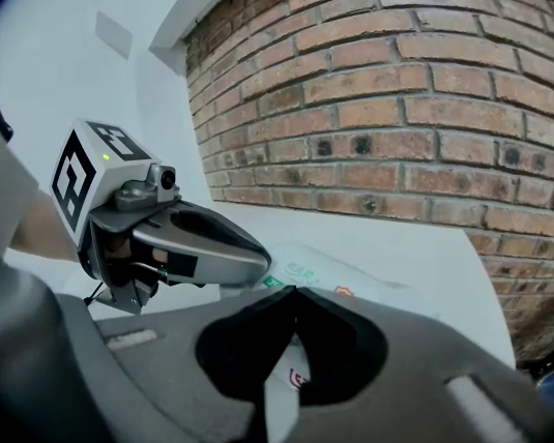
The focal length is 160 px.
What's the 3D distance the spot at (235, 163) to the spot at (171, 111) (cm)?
They're about 36.1 cm apart.
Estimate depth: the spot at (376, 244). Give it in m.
Roughly 0.234 m from the viewpoint.
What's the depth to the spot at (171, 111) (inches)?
About 18.2 in.
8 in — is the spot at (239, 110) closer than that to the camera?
No
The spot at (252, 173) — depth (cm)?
About 45.0 cm.
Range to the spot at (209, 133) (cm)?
It's roughly 49.0 cm from the lens.
